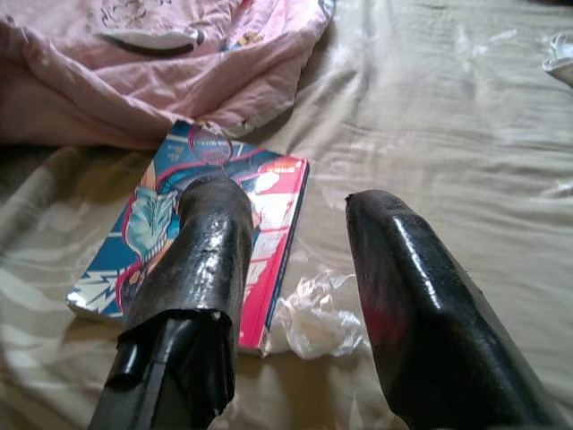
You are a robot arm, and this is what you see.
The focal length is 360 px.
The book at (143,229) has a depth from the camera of 31.3 centimeters.
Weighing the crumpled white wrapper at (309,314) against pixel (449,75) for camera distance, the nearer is the crumpled white wrapper at (309,314).
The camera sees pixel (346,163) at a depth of 40.5 centimeters.
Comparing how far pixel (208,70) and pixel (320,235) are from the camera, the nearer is pixel (320,235).
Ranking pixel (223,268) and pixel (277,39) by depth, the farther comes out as pixel (277,39).
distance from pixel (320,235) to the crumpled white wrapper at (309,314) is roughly 8.4 centimeters
